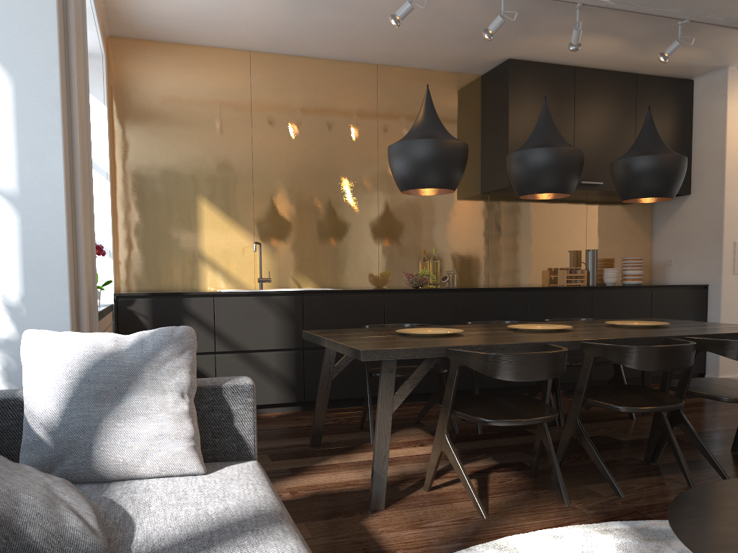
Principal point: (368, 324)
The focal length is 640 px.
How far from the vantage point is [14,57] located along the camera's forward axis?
6.81 feet

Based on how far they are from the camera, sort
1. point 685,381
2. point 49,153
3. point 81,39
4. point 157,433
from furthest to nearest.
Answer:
1. point 685,381
2. point 81,39
3. point 49,153
4. point 157,433

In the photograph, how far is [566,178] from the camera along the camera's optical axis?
10.9 feet

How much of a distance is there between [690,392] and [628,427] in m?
1.00

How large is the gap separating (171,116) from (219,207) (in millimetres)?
764

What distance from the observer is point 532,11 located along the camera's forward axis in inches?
172

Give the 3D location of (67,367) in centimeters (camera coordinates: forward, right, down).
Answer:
(172, -82, 12)

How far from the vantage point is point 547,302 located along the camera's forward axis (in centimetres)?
529

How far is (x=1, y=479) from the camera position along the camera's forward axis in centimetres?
122

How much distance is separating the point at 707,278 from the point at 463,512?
14.3 feet

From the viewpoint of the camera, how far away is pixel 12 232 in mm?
2108

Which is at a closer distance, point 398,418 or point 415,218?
point 398,418

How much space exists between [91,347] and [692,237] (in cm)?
574

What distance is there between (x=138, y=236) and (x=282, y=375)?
5.16 ft

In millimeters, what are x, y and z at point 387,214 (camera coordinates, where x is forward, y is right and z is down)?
(5530, 159, -950)

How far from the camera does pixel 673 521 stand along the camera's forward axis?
1.29m

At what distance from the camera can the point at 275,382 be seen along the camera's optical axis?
4596mm

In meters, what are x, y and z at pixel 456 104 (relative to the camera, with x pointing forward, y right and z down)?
(5.67, 0.78, -1.96)

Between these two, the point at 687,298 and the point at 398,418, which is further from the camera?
the point at 687,298

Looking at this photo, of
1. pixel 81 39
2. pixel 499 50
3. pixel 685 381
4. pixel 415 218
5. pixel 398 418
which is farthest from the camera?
pixel 415 218

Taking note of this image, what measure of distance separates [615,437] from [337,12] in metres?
3.33

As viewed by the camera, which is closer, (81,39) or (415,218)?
(81,39)

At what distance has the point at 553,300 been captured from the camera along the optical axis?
5.30 m
